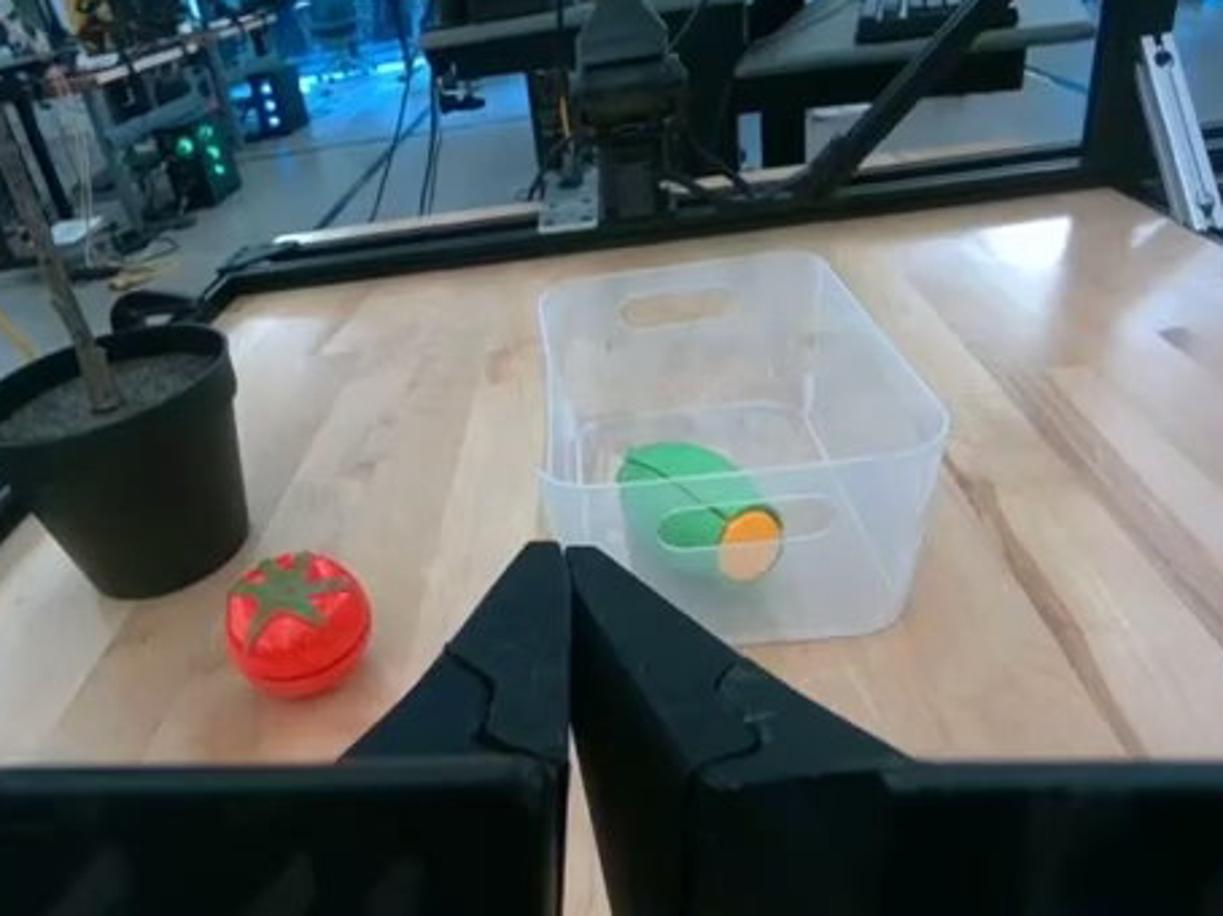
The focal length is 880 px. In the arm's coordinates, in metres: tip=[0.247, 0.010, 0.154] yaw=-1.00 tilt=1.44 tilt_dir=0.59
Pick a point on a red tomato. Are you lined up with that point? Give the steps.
Red tomato: at (297, 602)
Spot straight below the gripper: below the image
Error right in the image: about -0.103 m
Error up in the image: about 0.171 m
Image right, in the arm's axes = (cos(yaw), sin(yaw)) = (cos(-1.00), sin(-1.00)) = (0.540, -0.841)
Image up, in the arm's axes = (-sin(yaw), cos(yaw)) = (0.841, 0.540)
Move = error right * image right + error up * image up = -0.103 * (0.540, -0.841) + 0.171 * (0.841, 0.540) = (0.088, 0.179) m
Target = tip + move = (0.247, 0.010) + (0.088, 0.179) = (0.335, 0.189) m
Length of the move = sqrt(0.088^2 + 0.179^2) = 0.199 m
Lined up (within 0.02 m)? 0.199 >= 0.02, so no
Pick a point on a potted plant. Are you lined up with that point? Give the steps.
Potted plant: at (98, 429)
Spot straight below the gripper: below the image
Error right in the image: about -0.181 m
Error up in the image: about 0.225 m
Image right, in the arm's axes = (cos(yaw), sin(yaw)) = (cos(-1.00), sin(-1.00)) = (0.540, -0.841)
Image up, in the arm's axes = (-sin(yaw), cos(yaw)) = (0.841, 0.540)
Move = error right * image right + error up * image up = -0.181 * (0.540, -0.841) + 0.225 * (0.841, 0.540) = (0.091, 0.274) m
Target = tip + move = (0.247, 0.010) + (0.091, 0.274) = (0.338, 0.284) m
Length of the move = sqrt(0.091^2 + 0.274^2) = 0.289 m
Lined up (within 0.02 m)? 0.289 >= 0.02, so no
